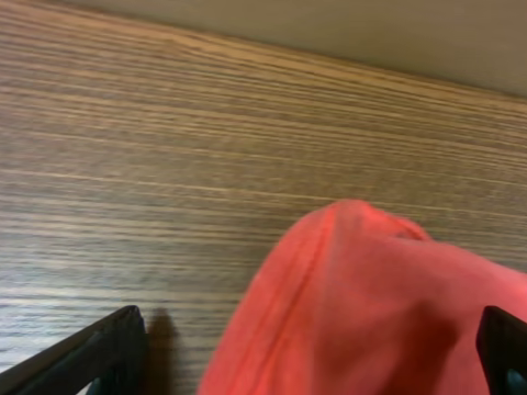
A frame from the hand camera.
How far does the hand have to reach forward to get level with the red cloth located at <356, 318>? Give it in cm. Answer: roughly 1.7 cm
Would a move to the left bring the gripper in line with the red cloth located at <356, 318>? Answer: nope
